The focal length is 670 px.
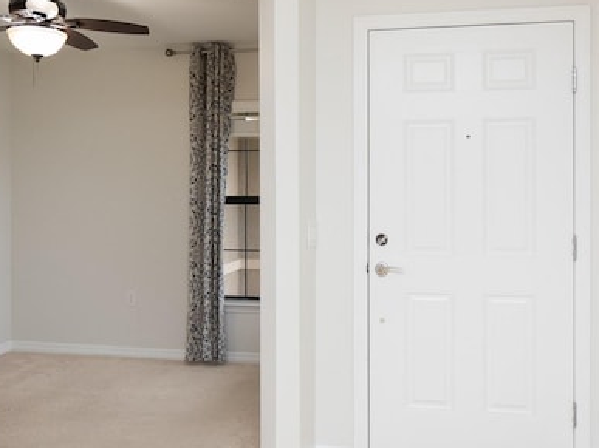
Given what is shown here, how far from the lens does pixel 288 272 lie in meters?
2.85

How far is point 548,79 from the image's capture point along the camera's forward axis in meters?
3.00

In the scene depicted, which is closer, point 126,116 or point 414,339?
point 414,339

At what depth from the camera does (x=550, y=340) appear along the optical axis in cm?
306

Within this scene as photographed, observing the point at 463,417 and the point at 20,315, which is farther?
the point at 20,315

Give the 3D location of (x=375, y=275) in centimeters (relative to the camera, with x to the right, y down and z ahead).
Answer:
(36, 24, 321)

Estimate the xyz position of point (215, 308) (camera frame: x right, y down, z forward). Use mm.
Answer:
(-652, 656, 5288)

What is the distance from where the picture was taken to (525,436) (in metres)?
3.10

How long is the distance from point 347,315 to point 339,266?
0.24m

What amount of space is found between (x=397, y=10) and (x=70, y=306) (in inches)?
152

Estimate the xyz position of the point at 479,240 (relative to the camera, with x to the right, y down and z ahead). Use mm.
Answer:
(825, 74, 3099)

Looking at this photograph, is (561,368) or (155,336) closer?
(561,368)

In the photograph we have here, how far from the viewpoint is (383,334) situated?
10.5 ft

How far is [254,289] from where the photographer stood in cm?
575

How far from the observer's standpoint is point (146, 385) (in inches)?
186

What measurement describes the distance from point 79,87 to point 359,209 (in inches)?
131

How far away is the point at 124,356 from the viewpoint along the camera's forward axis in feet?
18.3

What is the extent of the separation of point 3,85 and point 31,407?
2749mm

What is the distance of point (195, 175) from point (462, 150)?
8.69ft

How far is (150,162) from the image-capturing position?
18.0 ft

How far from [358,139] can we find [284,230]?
65 centimetres
